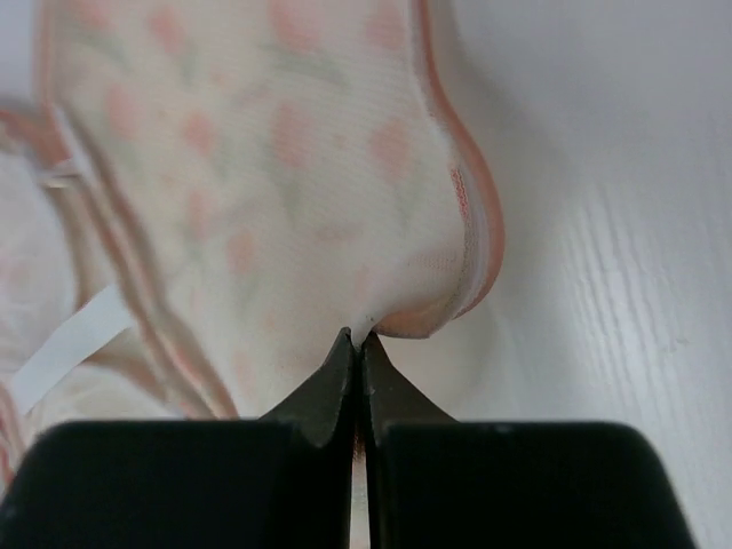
Is distance camera to point (668, 386) smaller than 11 centimetres?
1: No
2: Yes
-> 1
Is distance camera to the laundry bag at (287, 172) smaller than 30 centimetres?
1: No
2: Yes
-> 2
Is distance camera to point (635, 317) smaller than 8.7 centimetres?
1: Yes
2: No
-> 2
Is distance camera to point (313, 206) smaller than 30 centimetres?
1: No
2: Yes
-> 2
Is distance camera to point (429, 85) smaller than 30 centimetres?
1: No
2: Yes
-> 2
Is distance camera to point (176, 81) smaller than 30 centimetres?
1: No
2: Yes
-> 2
Does point (262, 423) lie farther from the camera than point (650, 244)?
1: Yes
2: No
-> 2
Work out how far the laundry bag at (287, 172) is from point (650, 244).
1: 15.0 centimetres
2: 7.2 centimetres
-> 1
